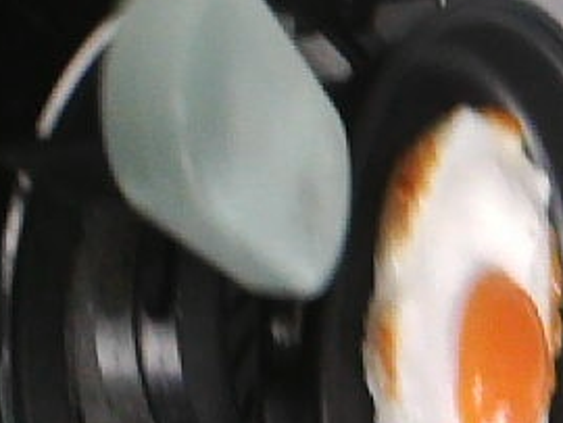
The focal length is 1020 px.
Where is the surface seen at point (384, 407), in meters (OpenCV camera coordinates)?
(0.023, 0.042, 0.230)

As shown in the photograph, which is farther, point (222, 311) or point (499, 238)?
point (499, 238)

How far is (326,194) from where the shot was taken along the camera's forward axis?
0.525 feet

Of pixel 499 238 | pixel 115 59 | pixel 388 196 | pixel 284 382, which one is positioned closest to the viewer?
pixel 115 59

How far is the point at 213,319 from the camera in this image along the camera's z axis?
0.244 meters

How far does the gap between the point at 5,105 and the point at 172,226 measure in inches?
4.69

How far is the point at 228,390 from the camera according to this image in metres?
0.247

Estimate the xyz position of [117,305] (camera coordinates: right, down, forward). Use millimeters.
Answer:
(-37, 21, 248)

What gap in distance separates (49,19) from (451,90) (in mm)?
101

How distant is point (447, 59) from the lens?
255 millimetres

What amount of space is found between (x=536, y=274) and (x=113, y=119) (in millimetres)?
183

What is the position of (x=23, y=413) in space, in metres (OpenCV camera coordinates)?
(-0.054, 0.042, 0.233)

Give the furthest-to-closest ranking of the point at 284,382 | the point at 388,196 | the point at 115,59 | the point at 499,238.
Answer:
1. the point at 499,238
2. the point at 388,196
3. the point at 284,382
4. the point at 115,59

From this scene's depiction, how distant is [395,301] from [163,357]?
2.25 inches

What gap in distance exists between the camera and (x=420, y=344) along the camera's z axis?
0.236 metres

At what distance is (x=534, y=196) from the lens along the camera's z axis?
283mm

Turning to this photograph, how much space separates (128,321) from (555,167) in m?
0.133

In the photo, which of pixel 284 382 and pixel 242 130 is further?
pixel 284 382

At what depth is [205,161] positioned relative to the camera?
0.123 metres

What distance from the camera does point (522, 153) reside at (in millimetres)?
283

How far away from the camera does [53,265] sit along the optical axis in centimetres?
23.4

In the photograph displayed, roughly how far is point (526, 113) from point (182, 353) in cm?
11.7

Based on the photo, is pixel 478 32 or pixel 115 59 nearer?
pixel 115 59
